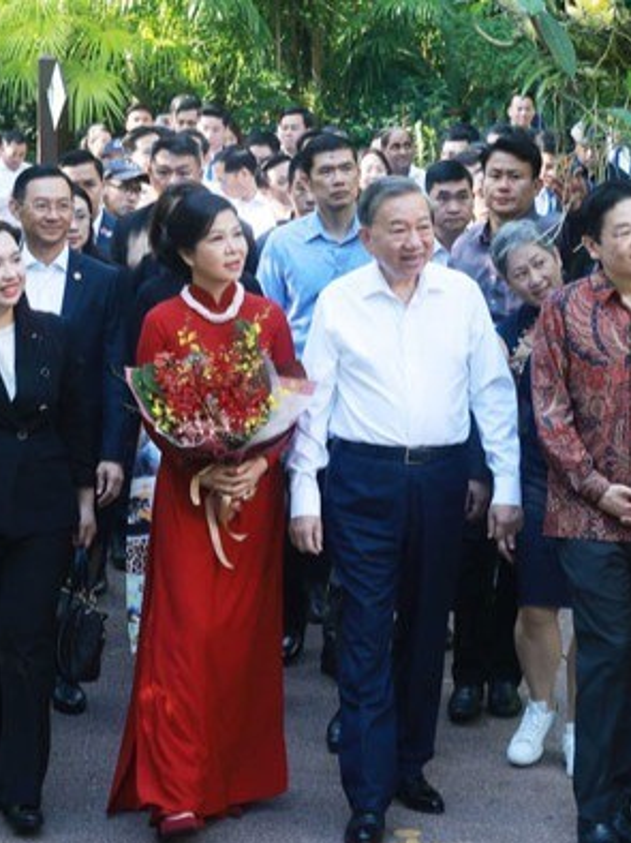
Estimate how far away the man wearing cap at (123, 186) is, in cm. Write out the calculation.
Edges: (118, 158), (118, 221)
Real size ~ 37.0 cm
Size in the image = 221 - 158 = 63 px
Focal length ~ 2210 px
Distance from the camera = focal length * real size / size in the image = 2210 * 37.0 / 63 = 1297.9 cm
